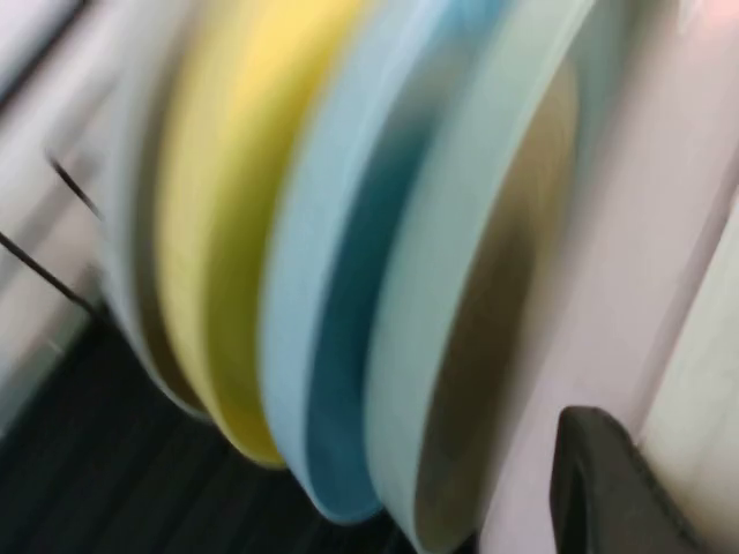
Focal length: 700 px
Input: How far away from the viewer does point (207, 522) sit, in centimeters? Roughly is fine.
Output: 32 centimeters.
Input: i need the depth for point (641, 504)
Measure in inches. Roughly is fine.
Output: Somewhere near 3 inches.
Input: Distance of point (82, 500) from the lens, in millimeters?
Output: The camera is 336 millimeters from point (82, 500).
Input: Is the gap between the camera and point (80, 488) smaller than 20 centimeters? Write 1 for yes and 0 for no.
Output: 0
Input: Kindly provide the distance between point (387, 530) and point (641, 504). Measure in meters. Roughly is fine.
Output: My estimate is 0.24 meters.
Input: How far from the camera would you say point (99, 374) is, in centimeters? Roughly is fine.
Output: About 37 centimeters.
